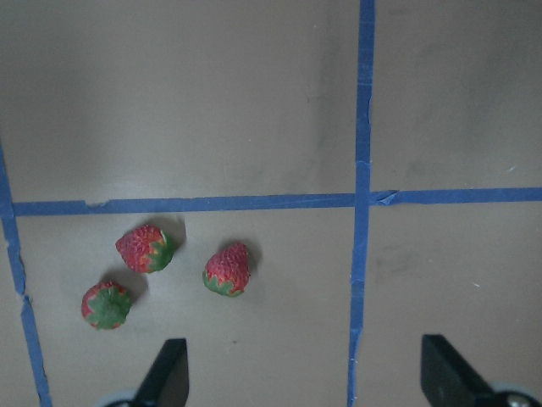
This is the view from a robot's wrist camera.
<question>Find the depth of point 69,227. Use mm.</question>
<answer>271 mm</answer>
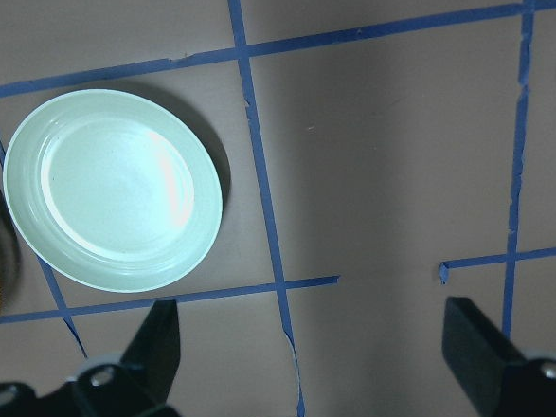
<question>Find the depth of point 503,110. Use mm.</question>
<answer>391 mm</answer>
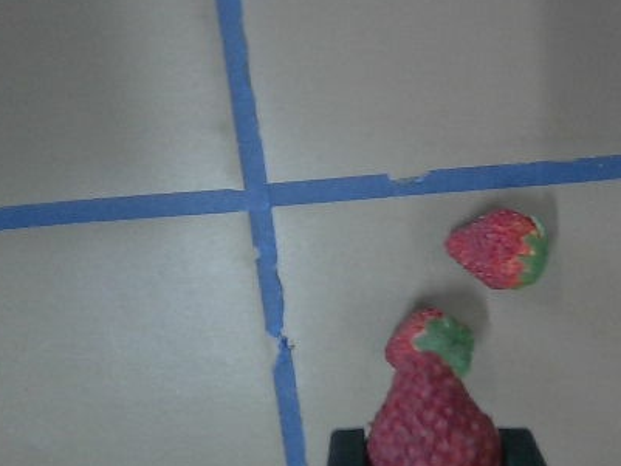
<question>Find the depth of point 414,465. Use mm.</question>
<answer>135 mm</answer>
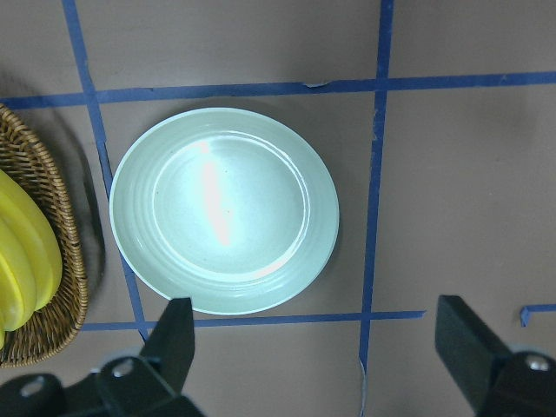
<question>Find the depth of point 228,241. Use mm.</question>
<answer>381 mm</answer>
